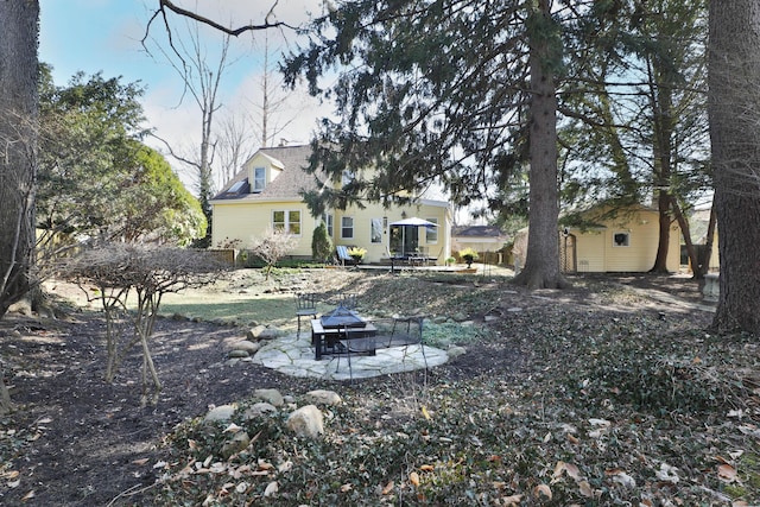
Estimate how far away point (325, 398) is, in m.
3.801
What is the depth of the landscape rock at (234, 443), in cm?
292.0
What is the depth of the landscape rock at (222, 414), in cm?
336.7
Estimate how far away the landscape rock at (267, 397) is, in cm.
384.0
